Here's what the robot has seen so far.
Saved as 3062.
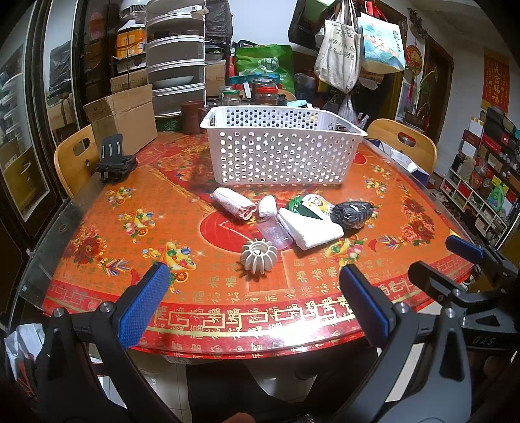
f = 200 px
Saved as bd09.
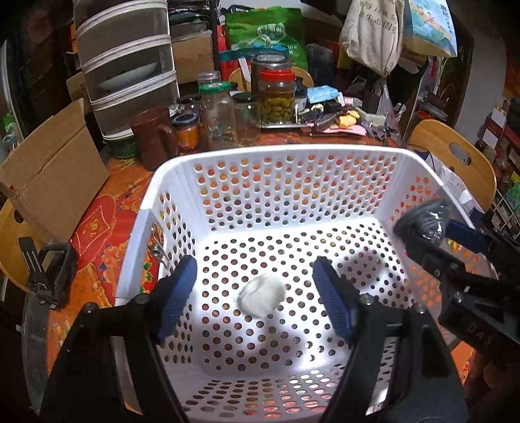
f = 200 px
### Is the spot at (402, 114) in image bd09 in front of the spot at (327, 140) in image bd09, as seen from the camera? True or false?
false

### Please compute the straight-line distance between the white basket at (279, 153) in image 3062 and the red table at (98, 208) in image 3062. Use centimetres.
37.4 cm

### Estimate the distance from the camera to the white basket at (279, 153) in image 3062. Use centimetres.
32.5 cm

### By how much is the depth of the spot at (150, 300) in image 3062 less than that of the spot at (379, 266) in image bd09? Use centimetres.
12.8 cm

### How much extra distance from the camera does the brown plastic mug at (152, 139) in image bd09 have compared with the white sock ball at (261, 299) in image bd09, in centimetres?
14.4 cm

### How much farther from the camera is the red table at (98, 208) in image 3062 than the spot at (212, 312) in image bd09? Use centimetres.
12.9 cm

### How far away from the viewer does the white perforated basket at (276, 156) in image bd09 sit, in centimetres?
19.3 cm

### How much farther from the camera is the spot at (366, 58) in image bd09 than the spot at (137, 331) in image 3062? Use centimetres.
42.3 cm

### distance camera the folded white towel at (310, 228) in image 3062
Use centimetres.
26.1 cm

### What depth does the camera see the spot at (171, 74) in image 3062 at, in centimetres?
57.8 cm

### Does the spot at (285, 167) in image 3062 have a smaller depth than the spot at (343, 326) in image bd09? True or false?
false

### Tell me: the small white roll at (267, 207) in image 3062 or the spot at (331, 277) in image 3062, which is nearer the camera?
the spot at (331, 277) in image 3062

